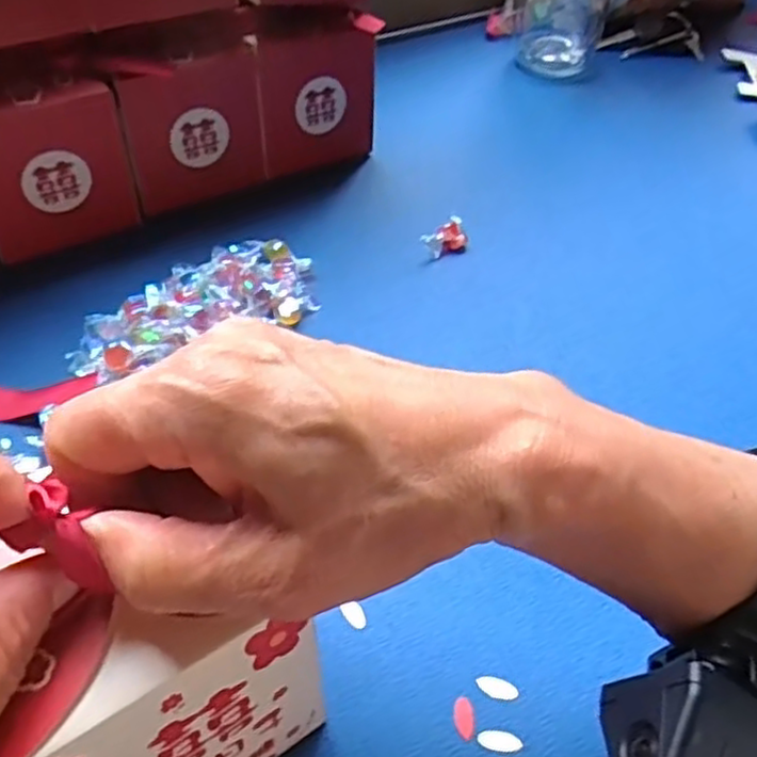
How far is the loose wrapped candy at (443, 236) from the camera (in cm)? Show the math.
Opposite edges: (424, 244), (461, 220)
True span ≈ 2.7 cm
Span in the image = √((461 - 424)² + (244 - 220)²) = 44 px
Focal length ≈ 740 px
Depth = focal length × true span / span in the image = 740 × 2.7 / 44 = 45.4 cm
